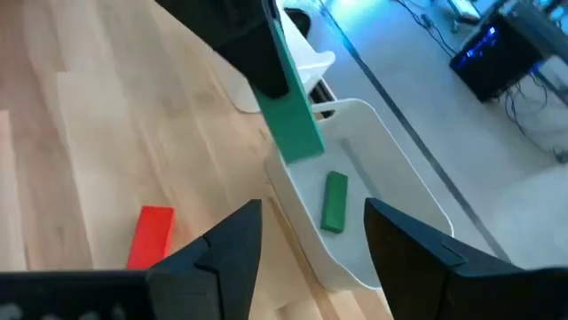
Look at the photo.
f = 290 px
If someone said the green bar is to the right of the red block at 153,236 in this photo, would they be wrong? no
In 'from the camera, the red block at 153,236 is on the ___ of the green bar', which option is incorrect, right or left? right
